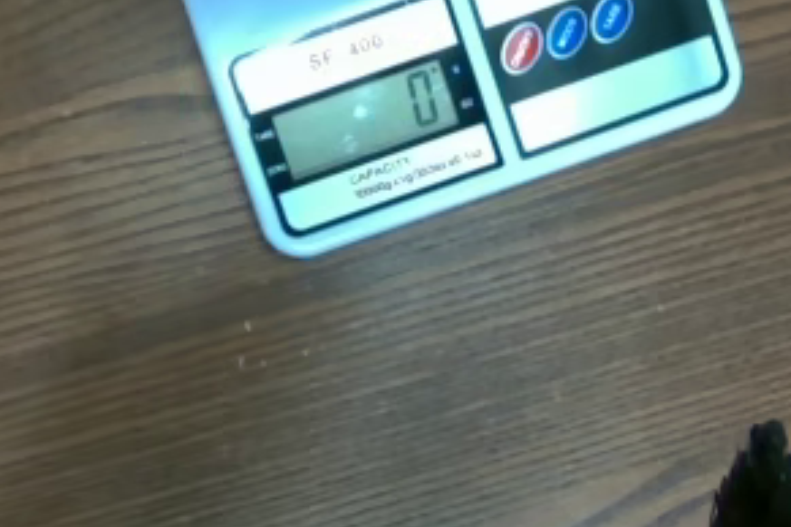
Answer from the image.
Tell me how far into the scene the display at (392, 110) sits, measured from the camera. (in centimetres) 26 centimetres
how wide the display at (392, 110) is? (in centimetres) 2 centimetres
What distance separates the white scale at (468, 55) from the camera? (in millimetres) 260 millimetres
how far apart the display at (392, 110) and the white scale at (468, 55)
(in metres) 0.03 metres
